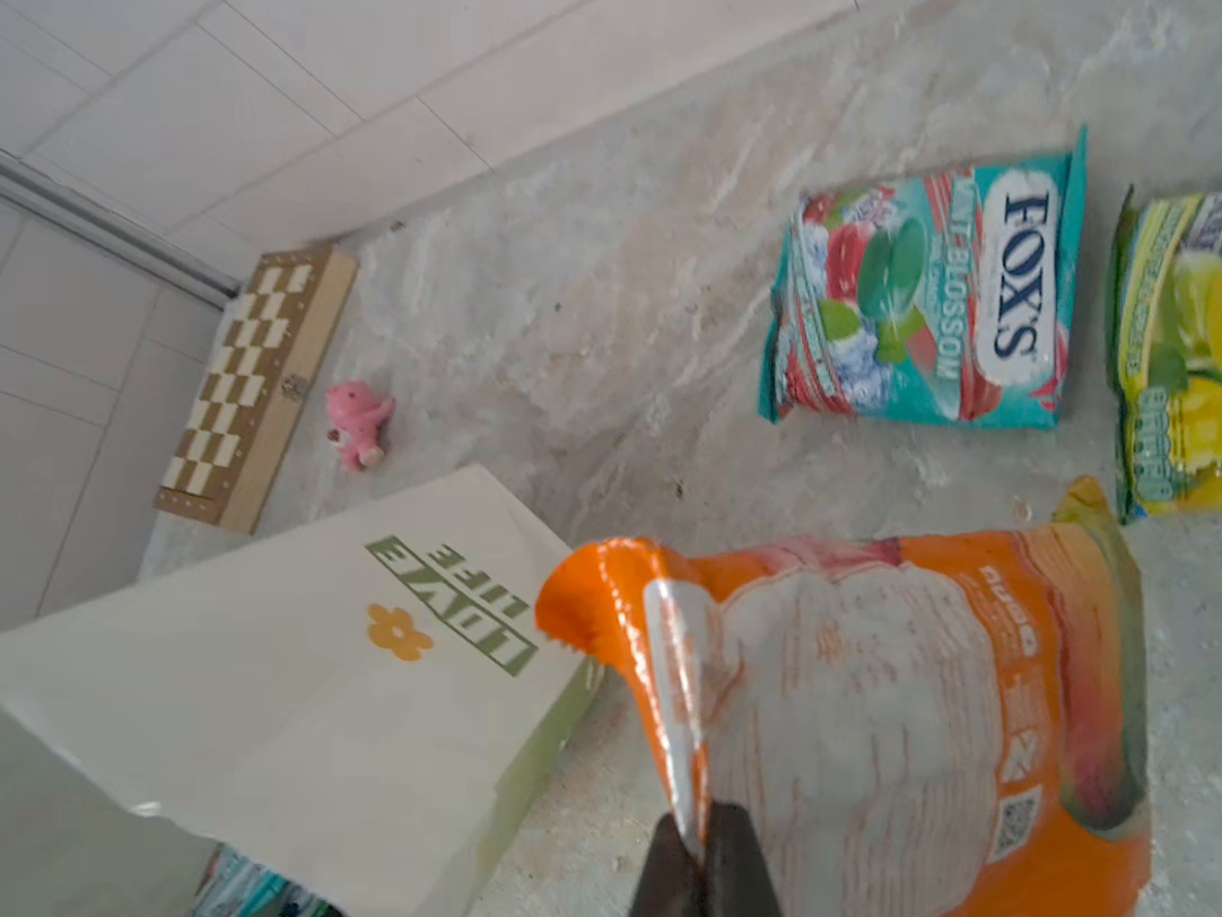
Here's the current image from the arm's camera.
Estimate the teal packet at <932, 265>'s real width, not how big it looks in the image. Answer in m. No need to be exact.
0.14 m
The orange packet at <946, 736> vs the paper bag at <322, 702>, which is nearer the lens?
The orange packet
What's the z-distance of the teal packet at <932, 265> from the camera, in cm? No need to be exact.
35 cm
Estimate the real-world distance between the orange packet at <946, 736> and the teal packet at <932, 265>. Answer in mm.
277 mm
